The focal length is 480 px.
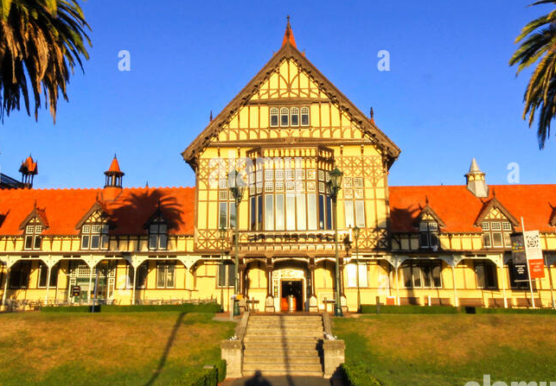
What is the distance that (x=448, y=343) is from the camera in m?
21.8

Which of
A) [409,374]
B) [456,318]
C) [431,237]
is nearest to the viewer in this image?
[409,374]

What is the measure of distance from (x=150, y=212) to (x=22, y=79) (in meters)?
16.8

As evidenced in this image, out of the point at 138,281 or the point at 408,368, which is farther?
the point at 138,281

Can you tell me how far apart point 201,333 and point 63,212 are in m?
24.8

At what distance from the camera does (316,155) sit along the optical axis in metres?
33.2

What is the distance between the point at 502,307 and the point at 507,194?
1390 centimetres

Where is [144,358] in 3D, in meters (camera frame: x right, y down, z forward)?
(-5.56, 6.93, 19.54)

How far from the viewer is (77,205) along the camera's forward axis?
139ft

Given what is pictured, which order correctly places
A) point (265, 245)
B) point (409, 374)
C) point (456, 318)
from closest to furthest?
point (409, 374) → point (456, 318) → point (265, 245)

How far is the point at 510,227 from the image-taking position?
127 ft

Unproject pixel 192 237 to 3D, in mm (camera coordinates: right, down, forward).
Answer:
(-6704, 3495, 37092)

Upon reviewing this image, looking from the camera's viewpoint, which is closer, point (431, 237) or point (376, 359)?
point (376, 359)

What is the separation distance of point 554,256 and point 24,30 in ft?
129

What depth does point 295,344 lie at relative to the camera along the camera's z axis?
872 inches

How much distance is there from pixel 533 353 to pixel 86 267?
30598 millimetres

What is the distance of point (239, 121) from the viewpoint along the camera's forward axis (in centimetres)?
3401

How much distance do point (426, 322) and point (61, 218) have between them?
1225 inches

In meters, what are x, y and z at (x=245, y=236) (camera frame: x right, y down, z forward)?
(-2.26, 2.96, 32.11)

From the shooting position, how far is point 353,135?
33726 mm

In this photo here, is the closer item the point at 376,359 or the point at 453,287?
the point at 376,359

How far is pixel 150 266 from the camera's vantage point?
36610 mm

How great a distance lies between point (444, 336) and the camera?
888 inches
